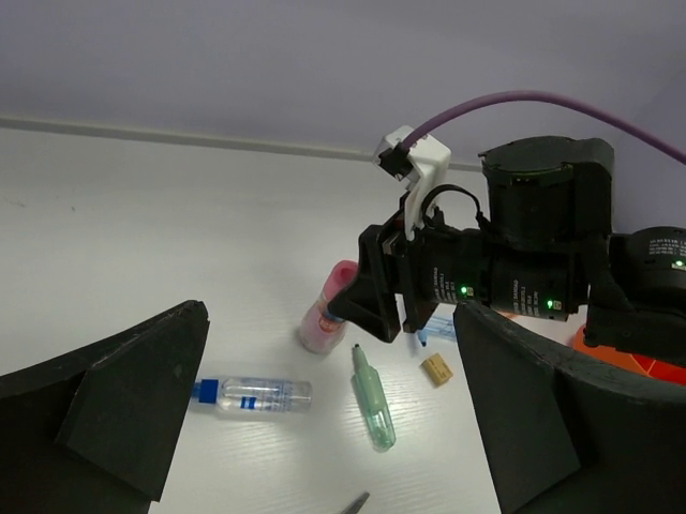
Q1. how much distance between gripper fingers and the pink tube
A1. 0.286 metres.

